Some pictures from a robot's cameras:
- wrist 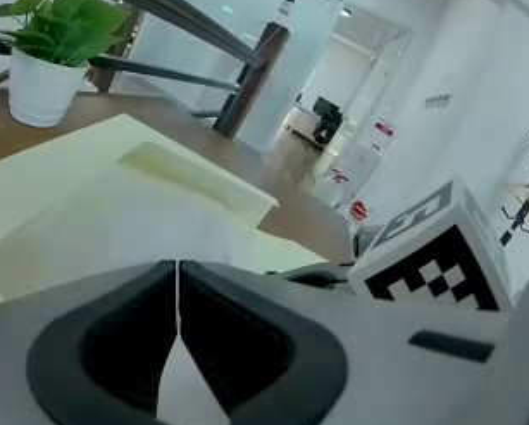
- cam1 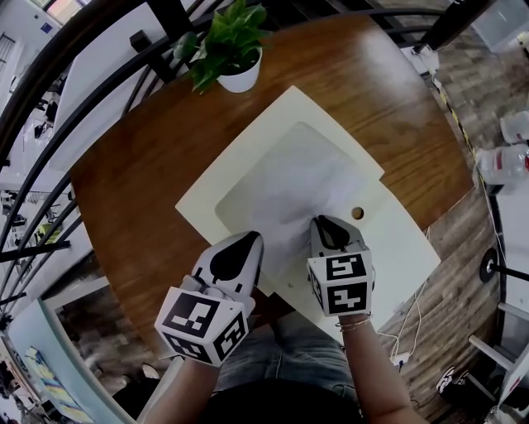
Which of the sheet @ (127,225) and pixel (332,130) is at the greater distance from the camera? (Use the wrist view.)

Pixel (332,130).

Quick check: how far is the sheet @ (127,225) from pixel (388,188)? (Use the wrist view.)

2.26 meters.

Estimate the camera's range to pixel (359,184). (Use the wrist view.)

2.88 meters.

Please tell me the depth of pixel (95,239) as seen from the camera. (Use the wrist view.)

0.20 meters.

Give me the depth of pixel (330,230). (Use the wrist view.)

0.55 meters.

